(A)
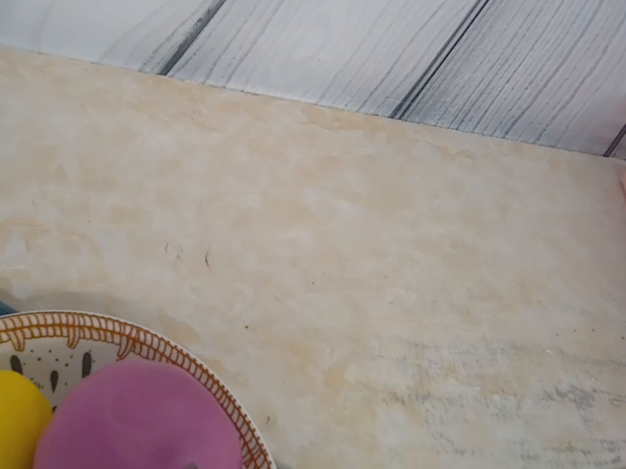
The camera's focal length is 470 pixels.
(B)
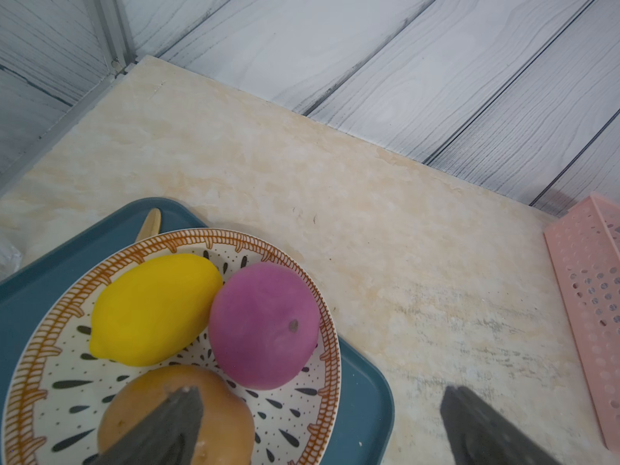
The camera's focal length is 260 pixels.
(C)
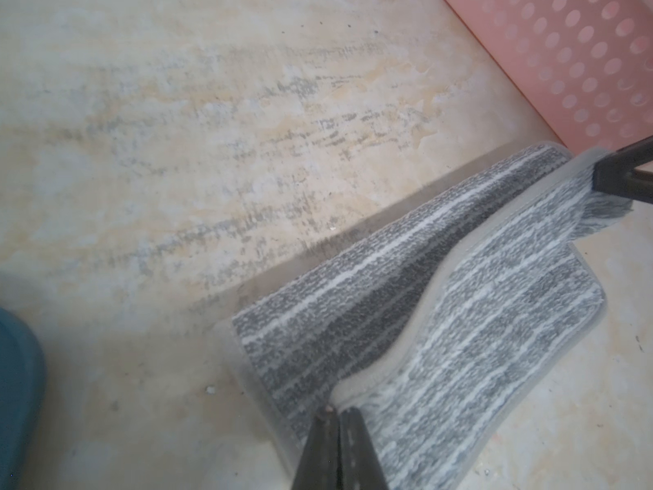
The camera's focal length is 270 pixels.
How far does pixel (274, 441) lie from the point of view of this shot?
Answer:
about 0.119 metres
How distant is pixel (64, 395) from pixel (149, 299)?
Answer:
about 0.043 metres
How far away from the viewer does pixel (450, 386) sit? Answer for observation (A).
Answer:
about 0.314 metres
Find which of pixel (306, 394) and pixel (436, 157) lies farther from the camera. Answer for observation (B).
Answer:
pixel (436, 157)
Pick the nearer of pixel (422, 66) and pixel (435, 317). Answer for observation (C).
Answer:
pixel (435, 317)
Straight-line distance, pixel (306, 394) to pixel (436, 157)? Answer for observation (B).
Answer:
about 0.433 metres
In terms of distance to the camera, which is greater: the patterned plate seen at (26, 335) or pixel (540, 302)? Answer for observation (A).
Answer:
pixel (540, 302)
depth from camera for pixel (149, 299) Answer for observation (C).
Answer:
about 0.123 metres
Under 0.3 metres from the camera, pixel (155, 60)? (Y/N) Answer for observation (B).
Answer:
N
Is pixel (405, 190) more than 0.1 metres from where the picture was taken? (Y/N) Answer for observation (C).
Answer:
Y
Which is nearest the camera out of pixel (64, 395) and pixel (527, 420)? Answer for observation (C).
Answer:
pixel (64, 395)
